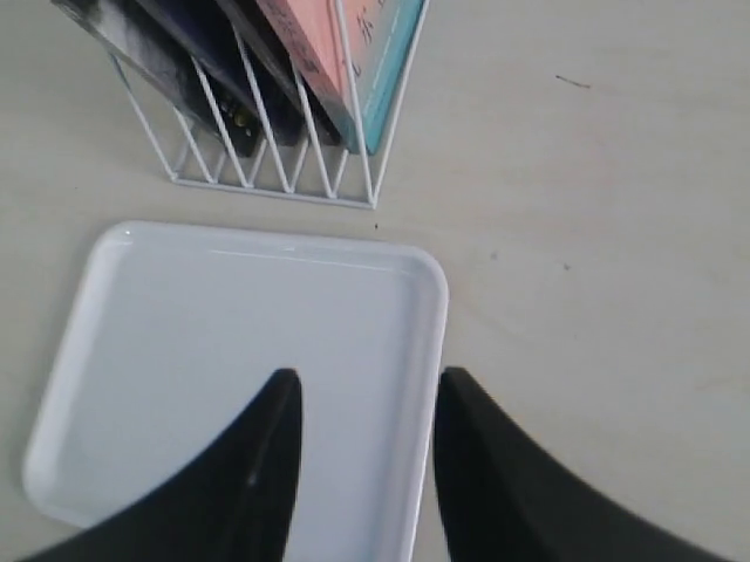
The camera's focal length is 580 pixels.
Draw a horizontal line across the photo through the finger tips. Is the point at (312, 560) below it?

Yes.

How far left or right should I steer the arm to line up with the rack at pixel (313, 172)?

37 millimeters to the left.

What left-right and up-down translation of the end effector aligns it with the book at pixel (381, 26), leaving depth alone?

9 millimeters to the right, 80 millimeters up.

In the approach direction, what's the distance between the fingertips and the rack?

292 millimeters.

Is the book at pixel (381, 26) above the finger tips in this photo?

Yes.

